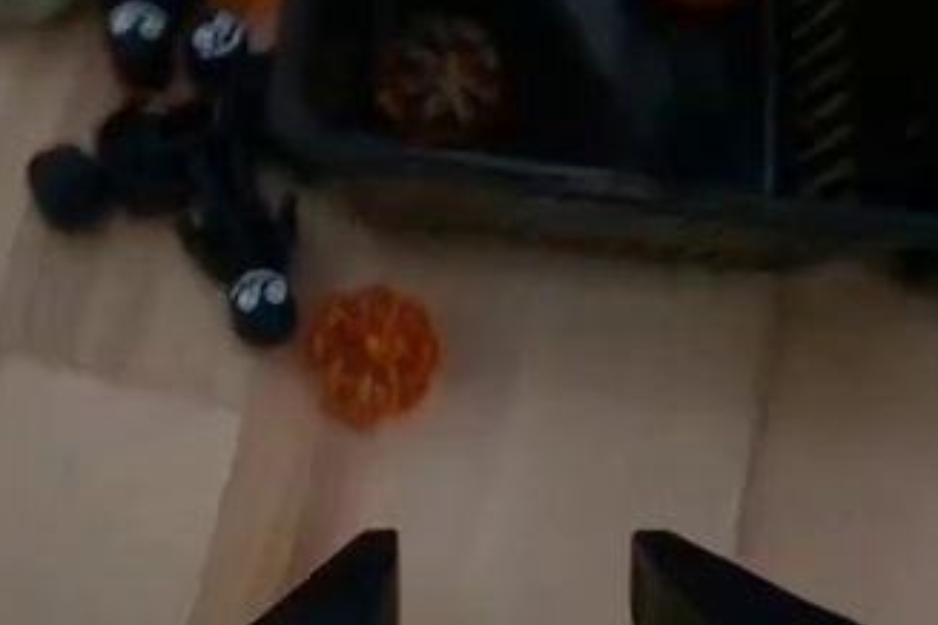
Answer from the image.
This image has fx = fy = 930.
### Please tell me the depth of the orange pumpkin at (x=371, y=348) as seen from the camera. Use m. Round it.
The z-distance from the camera to the orange pumpkin at (x=371, y=348) is 0.17 m.

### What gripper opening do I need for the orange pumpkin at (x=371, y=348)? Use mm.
The real-world width of the orange pumpkin at (x=371, y=348) is close to 24 mm.

